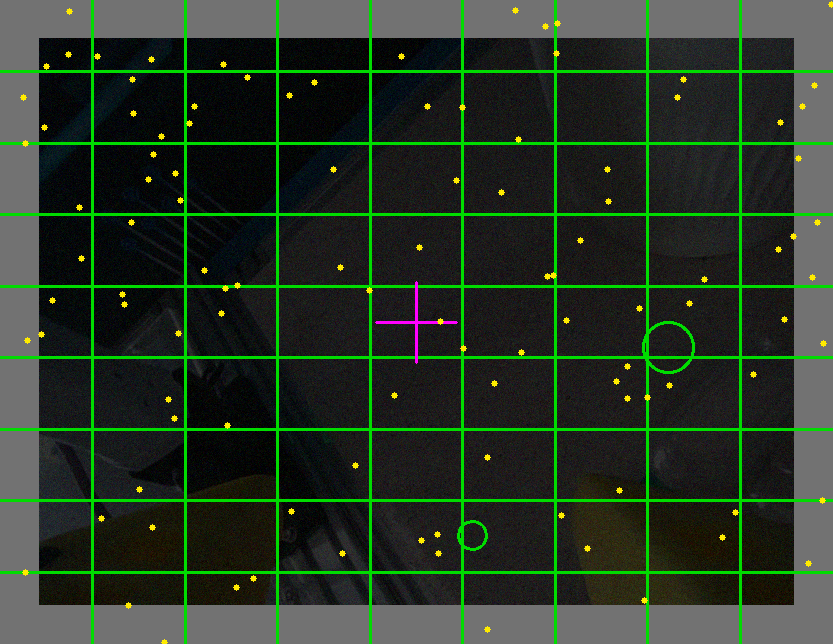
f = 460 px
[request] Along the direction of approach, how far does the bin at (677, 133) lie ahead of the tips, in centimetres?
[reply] ~22cm.
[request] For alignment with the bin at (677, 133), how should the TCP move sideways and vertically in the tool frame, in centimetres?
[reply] 15cm to the right; 5cm up.
